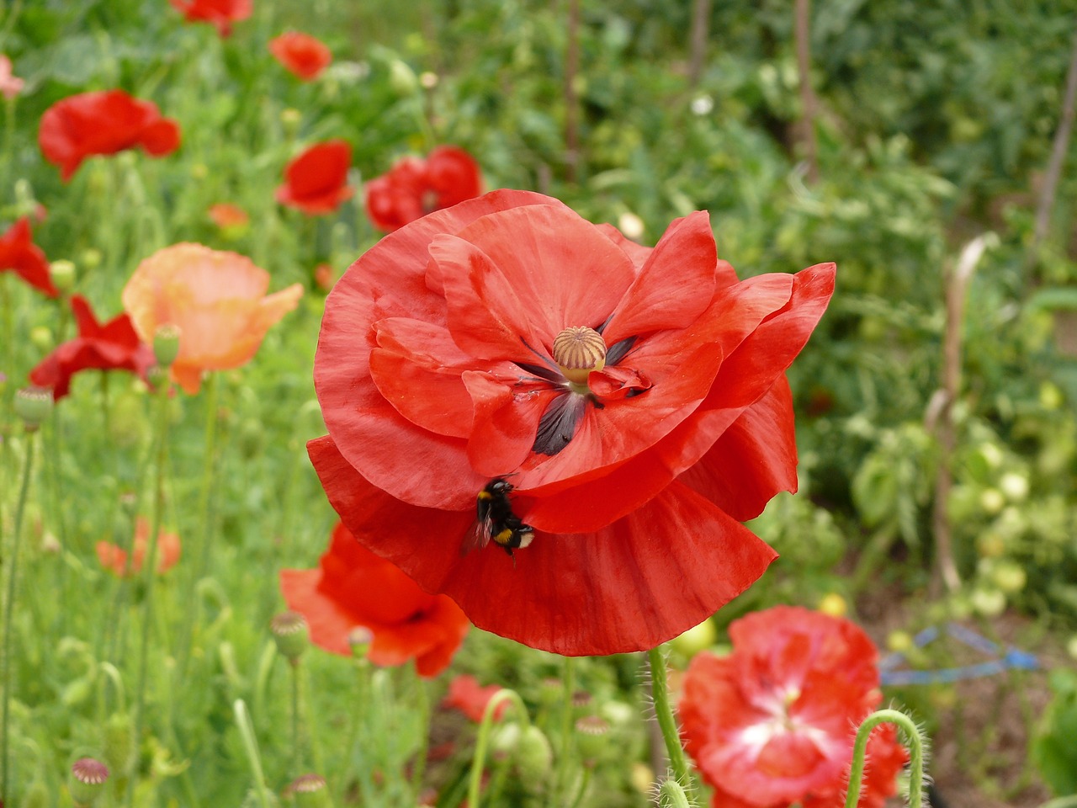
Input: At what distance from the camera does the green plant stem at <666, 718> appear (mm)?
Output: 301 mm.
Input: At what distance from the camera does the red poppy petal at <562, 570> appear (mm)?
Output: 292 mm.
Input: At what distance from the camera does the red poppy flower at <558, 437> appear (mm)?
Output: 314 mm.
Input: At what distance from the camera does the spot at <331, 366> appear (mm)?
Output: 303 mm.
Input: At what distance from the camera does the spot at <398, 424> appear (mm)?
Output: 295 mm.
